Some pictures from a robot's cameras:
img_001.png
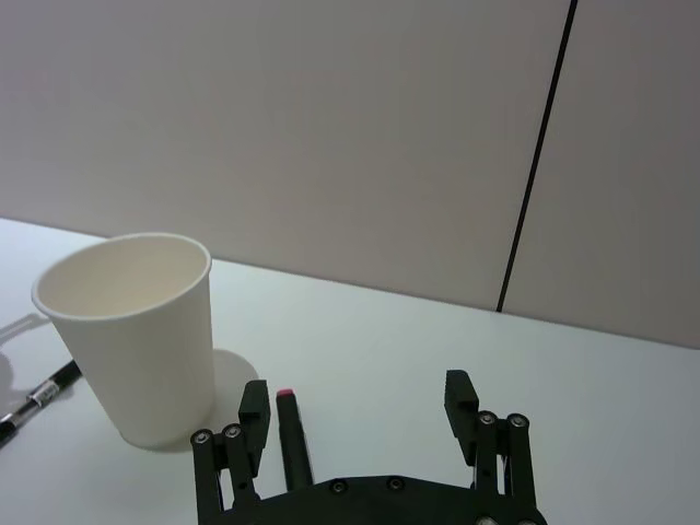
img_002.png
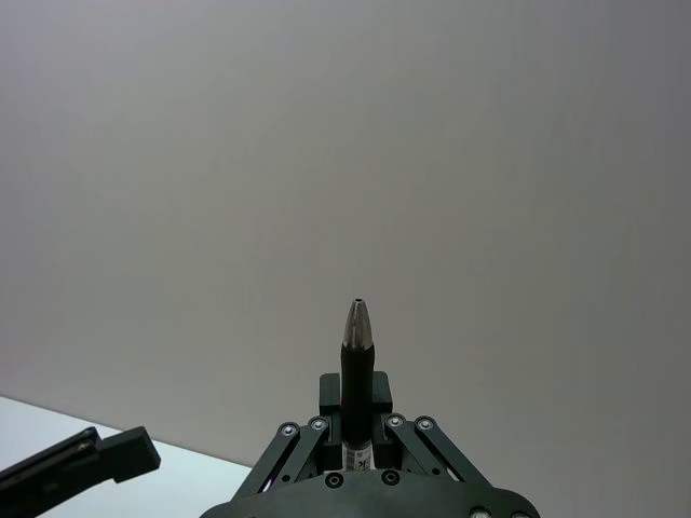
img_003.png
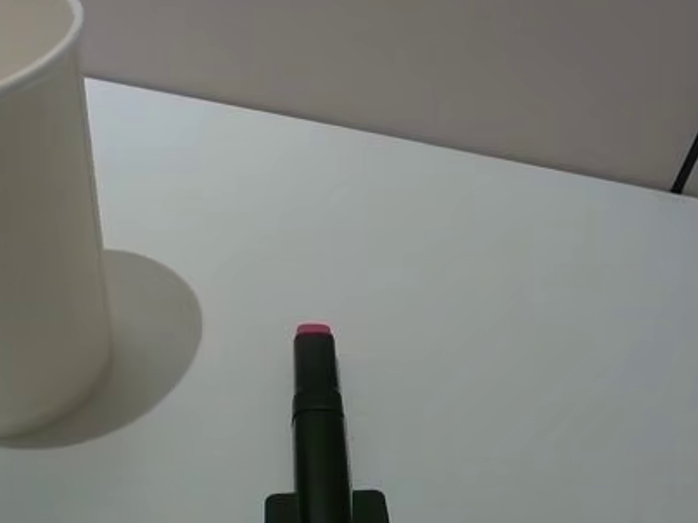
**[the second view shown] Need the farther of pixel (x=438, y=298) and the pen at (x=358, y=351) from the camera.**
Pixel (x=438, y=298)

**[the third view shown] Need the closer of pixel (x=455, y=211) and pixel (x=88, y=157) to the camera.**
Pixel (x=88, y=157)

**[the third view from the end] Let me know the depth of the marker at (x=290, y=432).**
About 28.2 cm

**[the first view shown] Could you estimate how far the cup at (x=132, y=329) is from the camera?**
About 21.1 cm

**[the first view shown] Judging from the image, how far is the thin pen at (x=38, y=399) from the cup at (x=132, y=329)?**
About 15.0 cm

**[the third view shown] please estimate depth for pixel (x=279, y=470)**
About 21.3 cm

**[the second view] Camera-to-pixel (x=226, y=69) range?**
About 37.8 cm

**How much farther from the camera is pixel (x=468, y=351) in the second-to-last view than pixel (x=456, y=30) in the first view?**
5.9 cm

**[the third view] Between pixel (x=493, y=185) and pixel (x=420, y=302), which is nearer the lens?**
Pixel (x=420, y=302)

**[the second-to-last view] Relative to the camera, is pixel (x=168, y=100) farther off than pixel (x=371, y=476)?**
Yes

